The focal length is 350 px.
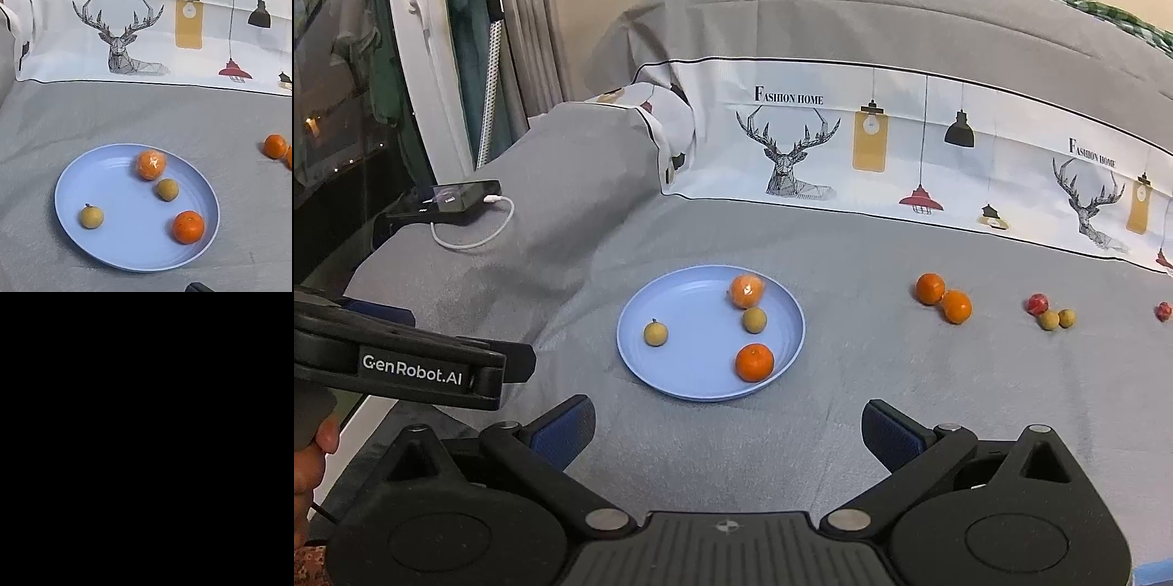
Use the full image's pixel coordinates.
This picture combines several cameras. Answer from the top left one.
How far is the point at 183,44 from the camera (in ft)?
2.463

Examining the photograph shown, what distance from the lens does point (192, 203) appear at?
0.437 m

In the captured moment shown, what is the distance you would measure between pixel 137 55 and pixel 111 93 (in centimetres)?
14.7

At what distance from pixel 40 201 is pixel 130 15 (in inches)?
18.84

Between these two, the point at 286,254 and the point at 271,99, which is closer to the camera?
the point at 286,254

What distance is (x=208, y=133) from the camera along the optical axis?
574 millimetres

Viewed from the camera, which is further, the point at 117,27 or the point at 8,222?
the point at 117,27

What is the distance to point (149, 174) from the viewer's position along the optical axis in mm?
449

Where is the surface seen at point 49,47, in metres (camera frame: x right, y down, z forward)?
(-0.193, -0.211, 0.690)

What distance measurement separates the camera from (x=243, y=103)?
667 mm

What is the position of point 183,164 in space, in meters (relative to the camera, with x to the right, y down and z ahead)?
(0.051, 0.024, 0.470)

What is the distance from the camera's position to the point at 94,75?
0.674 m

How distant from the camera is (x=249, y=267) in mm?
382

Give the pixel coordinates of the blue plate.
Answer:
(83, 188)

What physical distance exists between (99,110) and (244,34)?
410 millimetres

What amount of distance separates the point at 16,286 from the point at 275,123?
1.729ft

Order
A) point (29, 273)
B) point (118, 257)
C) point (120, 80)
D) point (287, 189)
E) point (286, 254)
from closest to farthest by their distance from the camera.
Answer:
point (29, 273), point (118, 257), point (286, 254), point (287, 189), point (120, 80)

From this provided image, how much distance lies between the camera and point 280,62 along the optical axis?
0.785m
